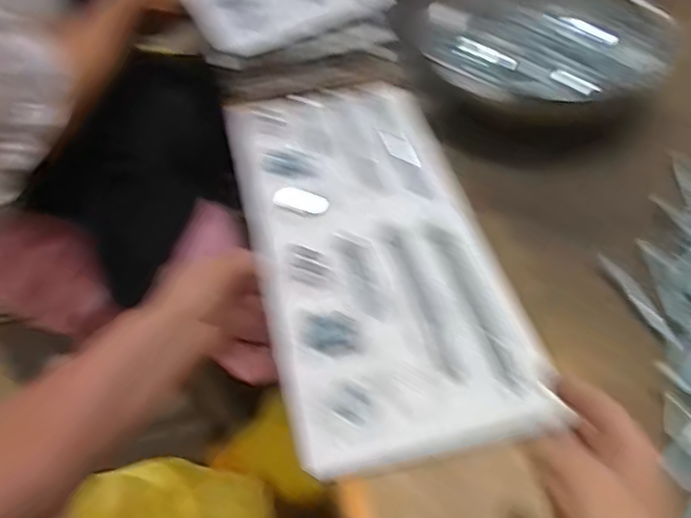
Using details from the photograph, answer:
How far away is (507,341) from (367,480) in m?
0.156

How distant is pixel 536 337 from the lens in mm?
509

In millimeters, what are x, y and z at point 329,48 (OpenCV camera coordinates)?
(-19, -254, 789)

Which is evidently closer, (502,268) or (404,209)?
(502,268)

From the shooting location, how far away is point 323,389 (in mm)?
485

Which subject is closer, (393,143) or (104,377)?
(104,377)

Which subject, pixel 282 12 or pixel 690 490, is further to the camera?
pixel 282 12

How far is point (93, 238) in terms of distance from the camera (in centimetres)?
82.2

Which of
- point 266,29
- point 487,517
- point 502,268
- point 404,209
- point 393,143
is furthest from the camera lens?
point 266,29

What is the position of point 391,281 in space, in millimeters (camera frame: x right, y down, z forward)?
(39, 19, 553)

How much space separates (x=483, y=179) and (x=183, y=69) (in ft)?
1.300

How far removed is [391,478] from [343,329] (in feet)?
0.417

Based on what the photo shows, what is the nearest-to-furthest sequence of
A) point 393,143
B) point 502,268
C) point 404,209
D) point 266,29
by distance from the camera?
point 502,268
point 404,209
point 393,143
point 266,29

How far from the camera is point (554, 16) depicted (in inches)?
30.16

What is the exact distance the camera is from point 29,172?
0.598 m

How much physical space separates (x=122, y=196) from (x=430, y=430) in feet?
1.758

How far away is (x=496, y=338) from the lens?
50.8cm

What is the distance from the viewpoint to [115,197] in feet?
2.691

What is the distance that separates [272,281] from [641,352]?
0.293 meters

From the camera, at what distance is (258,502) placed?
0.752m

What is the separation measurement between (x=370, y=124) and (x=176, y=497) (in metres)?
0.547

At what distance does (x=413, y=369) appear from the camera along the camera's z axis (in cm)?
49.5

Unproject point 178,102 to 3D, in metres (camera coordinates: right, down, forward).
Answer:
(-0.210, -0.197, 0.822)
